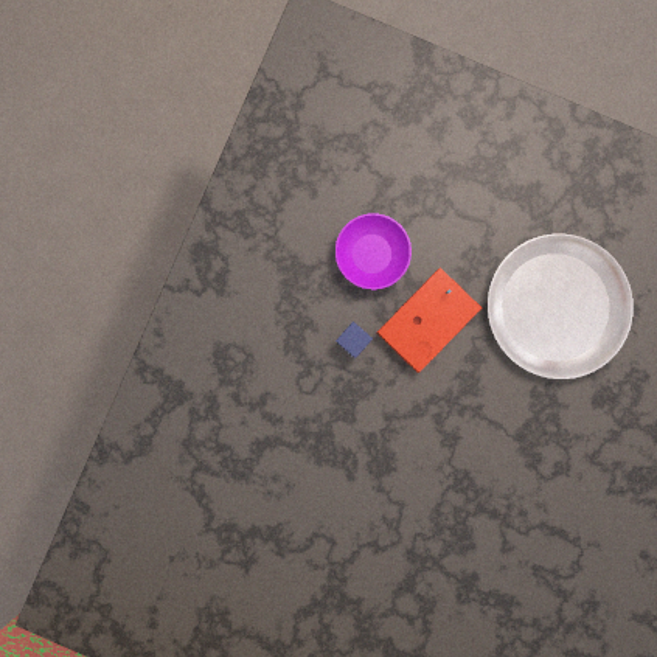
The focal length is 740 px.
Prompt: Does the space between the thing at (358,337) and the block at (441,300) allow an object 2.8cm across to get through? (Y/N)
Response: N

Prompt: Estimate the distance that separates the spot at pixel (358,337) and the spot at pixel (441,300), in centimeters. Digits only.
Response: 14.4

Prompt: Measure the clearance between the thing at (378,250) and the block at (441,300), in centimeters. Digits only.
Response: 3.4

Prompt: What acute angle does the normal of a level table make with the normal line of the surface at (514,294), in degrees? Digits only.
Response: 0

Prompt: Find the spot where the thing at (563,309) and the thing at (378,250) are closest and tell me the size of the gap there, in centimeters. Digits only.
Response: 13.0

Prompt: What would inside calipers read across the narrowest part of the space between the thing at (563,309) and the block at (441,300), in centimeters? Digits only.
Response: 0.9

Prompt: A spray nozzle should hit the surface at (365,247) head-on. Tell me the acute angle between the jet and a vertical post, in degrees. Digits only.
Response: 0

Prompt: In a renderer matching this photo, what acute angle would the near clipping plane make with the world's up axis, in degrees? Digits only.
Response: 87

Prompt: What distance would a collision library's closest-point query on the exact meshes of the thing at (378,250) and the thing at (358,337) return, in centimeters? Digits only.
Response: 5.4

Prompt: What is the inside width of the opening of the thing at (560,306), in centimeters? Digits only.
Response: 22.0

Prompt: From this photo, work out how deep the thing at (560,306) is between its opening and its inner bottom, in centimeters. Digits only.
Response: 2.2

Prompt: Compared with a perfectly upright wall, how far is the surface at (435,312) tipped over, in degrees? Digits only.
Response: 90

